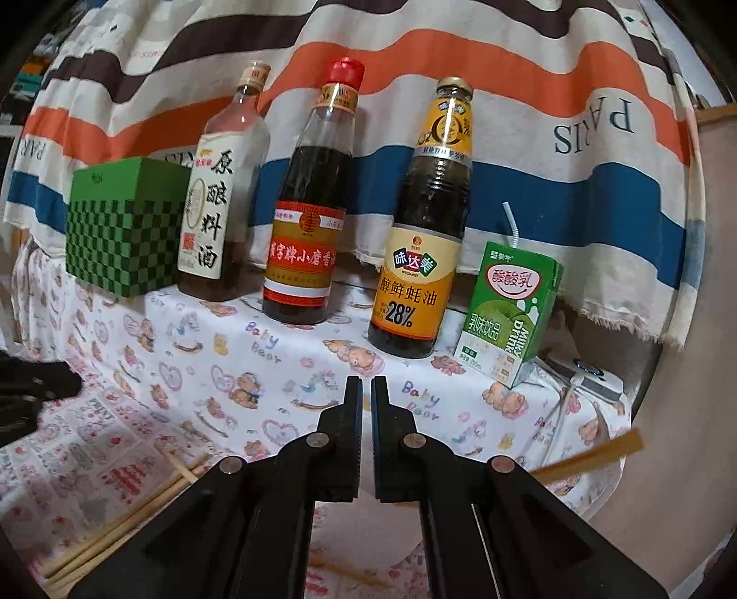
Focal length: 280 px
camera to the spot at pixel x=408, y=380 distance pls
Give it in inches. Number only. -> 8.2
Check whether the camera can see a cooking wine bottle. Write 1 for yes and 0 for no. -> 1
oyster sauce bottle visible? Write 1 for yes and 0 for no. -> 1
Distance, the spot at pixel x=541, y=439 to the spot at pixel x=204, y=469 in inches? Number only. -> 12.7
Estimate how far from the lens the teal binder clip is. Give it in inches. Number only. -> not in the image
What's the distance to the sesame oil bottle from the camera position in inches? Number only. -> 8.6
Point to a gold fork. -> no gold fork visible
